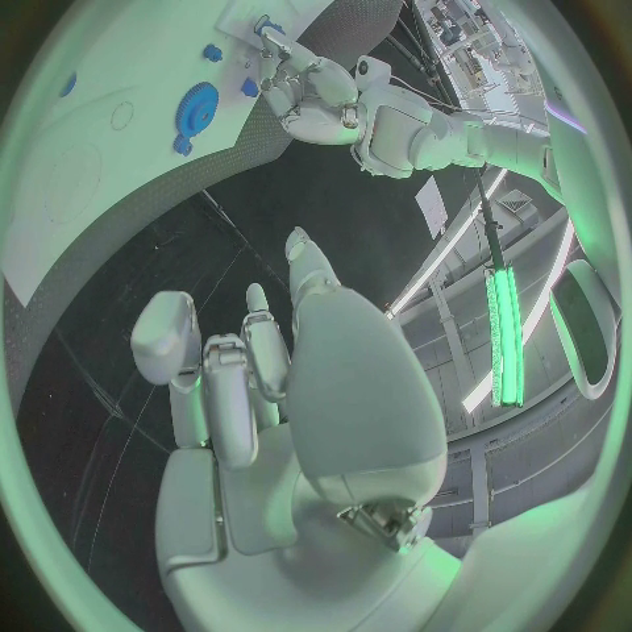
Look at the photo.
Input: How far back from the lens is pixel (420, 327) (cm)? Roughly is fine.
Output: About 261 centimetres
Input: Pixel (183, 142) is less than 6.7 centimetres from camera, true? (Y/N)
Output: N
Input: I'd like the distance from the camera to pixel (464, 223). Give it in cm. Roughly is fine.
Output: About 180 centimetres
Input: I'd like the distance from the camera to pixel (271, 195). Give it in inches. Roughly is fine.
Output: About 33 inches
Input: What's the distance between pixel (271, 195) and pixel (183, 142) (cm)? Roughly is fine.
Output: About 77 centimetres
